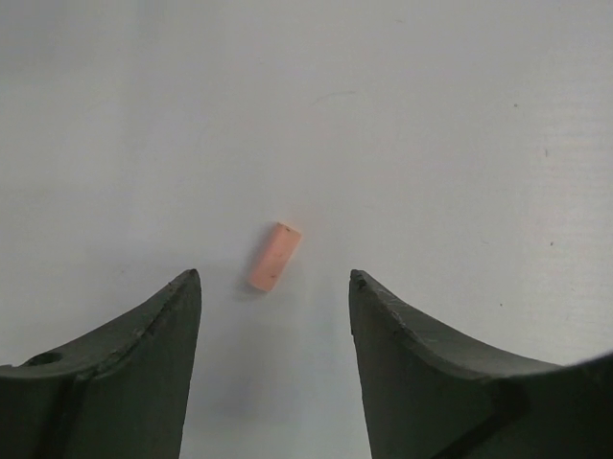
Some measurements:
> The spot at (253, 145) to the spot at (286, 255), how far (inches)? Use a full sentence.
The spot at (286, 255) lies at a distance from the spot at (253, 145) of about 2.2 inches.
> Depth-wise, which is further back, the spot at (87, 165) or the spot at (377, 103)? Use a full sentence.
Checking the spot at (87, 165) against the spot at (377, 103), the farther from the camera turns out to be the spot at (87, 165).
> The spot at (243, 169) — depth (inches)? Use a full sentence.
The estimated depth of the spot at (243, 169) from the camera is 7.8 inches.
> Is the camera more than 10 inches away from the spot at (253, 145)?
nope
